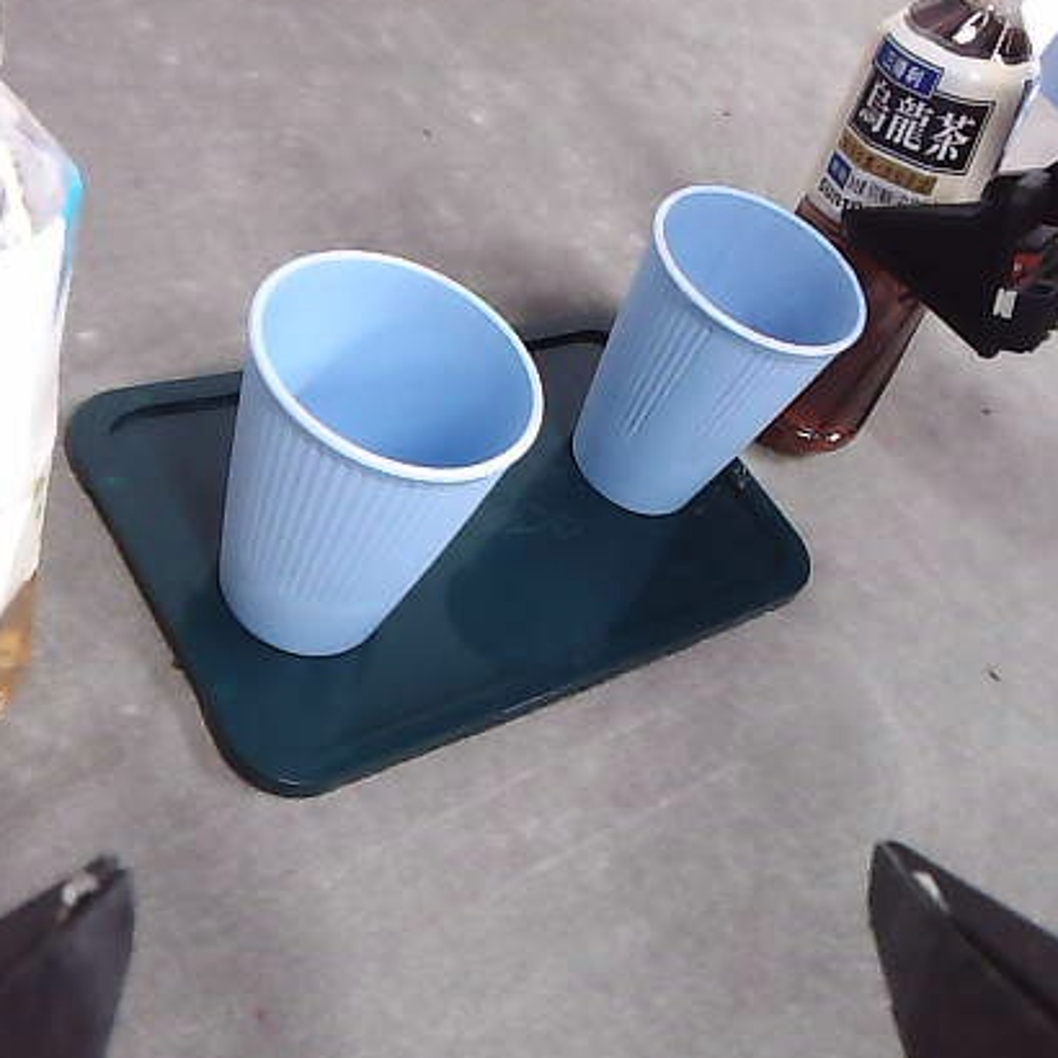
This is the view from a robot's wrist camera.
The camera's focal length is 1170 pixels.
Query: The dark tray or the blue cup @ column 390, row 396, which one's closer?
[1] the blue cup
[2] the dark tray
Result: 1
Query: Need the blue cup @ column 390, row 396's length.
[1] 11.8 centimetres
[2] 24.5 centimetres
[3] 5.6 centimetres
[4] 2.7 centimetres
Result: 1
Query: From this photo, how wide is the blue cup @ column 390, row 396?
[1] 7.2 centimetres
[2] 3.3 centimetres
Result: 1
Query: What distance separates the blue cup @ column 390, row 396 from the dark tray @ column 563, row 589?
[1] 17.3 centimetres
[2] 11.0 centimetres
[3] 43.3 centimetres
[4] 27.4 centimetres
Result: 2
